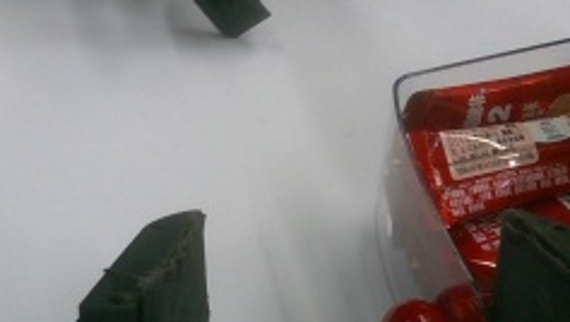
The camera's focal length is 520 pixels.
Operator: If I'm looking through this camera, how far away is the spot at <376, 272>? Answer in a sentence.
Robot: Measured from the camera, the spot at <376, 272> is 180 millimeters away.
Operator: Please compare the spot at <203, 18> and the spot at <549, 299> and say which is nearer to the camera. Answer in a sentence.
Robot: Between the spot at <203, 18> and the spot at <549, 299>, the one that comes first in depth is the spot at <549, 299>.
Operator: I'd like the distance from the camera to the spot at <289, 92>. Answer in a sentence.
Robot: The camera is separated from the spot at <289, 92> by 240 millimeters.
